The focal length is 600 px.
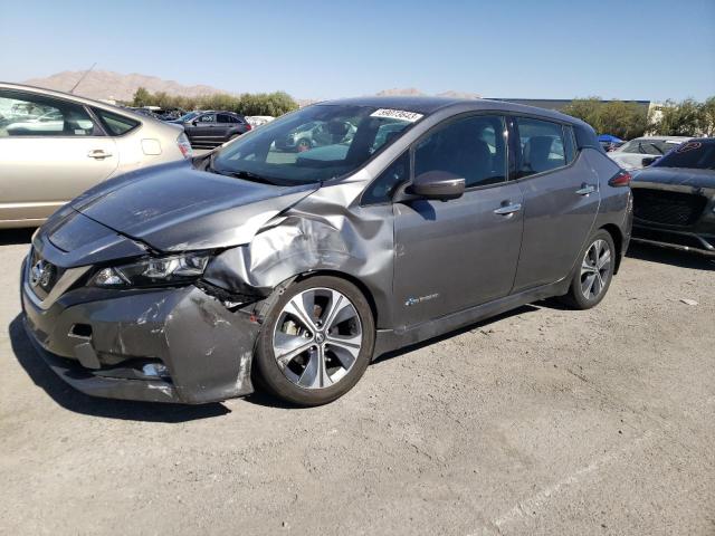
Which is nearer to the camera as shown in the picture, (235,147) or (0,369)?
(0,369)

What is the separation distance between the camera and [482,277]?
3.91 m

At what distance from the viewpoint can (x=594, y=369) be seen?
13.2ft

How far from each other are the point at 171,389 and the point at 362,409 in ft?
3.42

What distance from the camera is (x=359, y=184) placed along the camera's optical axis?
10.9 feet

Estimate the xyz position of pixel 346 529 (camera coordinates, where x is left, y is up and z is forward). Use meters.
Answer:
(0.04, -1.03, 2.34)

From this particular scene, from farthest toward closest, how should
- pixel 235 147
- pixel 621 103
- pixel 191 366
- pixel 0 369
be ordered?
pixel 621 103
pixel 235 147
pixel 0 369
pixel 191 366

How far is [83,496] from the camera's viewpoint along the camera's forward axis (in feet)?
7.91

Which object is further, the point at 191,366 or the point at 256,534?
the point at 191,366

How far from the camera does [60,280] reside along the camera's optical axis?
2859 millimetres

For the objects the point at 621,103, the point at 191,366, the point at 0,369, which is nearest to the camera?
the point at 191,366

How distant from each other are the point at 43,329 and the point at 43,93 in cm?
395

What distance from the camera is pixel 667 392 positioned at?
148 inches

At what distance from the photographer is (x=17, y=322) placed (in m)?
4.00

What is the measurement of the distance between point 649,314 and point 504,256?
2.04m

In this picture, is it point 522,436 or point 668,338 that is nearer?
point 522,436

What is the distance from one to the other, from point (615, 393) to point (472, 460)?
134 centimetres

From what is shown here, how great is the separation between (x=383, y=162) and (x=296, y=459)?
169 centimetres

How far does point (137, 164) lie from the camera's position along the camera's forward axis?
19.9 feet

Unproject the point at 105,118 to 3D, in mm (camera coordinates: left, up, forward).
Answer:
(2581, 1528, 6098)

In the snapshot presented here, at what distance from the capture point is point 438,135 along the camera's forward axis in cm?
371

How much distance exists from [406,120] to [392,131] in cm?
15

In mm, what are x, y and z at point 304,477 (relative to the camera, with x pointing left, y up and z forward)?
(235, -929, 2639)
